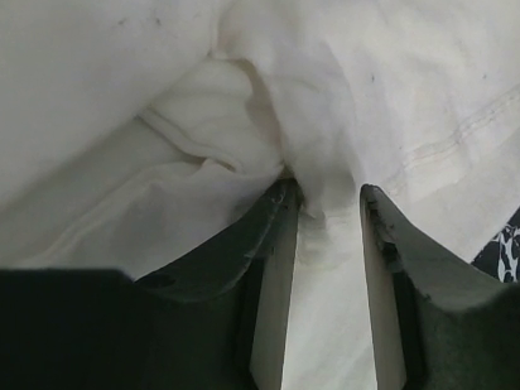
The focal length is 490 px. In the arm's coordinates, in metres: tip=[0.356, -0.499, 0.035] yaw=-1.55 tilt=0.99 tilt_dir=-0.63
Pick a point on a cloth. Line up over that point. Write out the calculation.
Cloth: at (351, 4)
Spot straight below the gripper: (321, 197)
Gap right in the image ≈ 0.010 m
Gap up in the image ≈ 0.059 m
Image right, in the arm's axes = (cos(yaw), sin(yaw)) = (cos(-1.55), sin(-1.55)) = (0.021, -1.000)
Image up, in the arm's axes = (-sin(yaw), cos(yaw)) = (1.000, 0.021)
Move = gap right × image right + gap up × image up = 0.010 × (0.021, -1.000) + 0.059 × (1.000, 0.021) = (0.059, -0.009) m
New position = tip + move = (0.356, -0.499) + (0.059, -0.009) = (0.415, -0.508) m
Distance to move = √(0.059² + (-0.009)²) = 0.060 m
Lined up before moving (within 0.02 m)? 0.060 ≥ 0.02, so no
